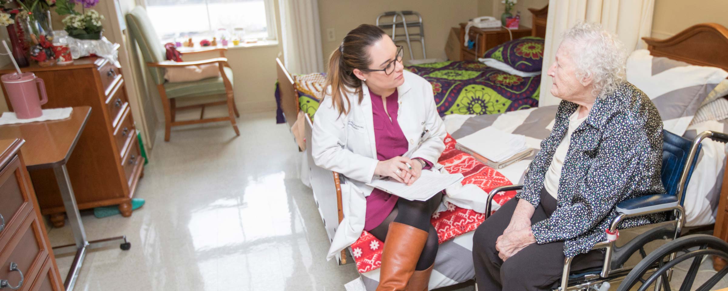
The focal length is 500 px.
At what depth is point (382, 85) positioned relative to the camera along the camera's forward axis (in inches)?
71.4

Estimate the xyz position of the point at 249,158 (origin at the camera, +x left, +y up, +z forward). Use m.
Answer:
(0.83, -0.09, 3.60)

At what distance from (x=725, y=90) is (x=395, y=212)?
1604 millimetres

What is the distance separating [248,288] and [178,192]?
3.91ft

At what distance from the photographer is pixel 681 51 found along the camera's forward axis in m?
2.58

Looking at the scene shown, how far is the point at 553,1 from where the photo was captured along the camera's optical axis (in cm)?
282

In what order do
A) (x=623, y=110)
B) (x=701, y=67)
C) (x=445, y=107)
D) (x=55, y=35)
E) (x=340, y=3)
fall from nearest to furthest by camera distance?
(x=623, y=110)
(x=701, y=67)
(x=55, y=35)
(x=445, y=107)
(x=340, y=3)

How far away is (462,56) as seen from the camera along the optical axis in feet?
16.4

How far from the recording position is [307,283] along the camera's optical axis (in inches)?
84.6

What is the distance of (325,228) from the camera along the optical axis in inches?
86.5

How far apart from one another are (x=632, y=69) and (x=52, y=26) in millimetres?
3312

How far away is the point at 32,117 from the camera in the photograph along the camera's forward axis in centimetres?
220

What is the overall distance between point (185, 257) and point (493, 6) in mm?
3850

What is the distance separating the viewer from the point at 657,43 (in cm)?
272

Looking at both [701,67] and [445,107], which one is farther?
[445,107]

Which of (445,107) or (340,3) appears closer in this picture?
(445,107)

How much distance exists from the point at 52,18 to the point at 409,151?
8.57ft

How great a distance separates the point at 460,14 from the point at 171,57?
2.91 metres

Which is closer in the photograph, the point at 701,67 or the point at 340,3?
the point at 701,67

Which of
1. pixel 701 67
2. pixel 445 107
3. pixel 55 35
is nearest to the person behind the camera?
pixel 701 67

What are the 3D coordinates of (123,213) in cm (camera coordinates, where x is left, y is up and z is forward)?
(135, -38, 278)

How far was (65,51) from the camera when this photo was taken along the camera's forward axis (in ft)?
8.38

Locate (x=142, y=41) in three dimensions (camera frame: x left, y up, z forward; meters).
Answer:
(1.65, 0.77, 3.68)
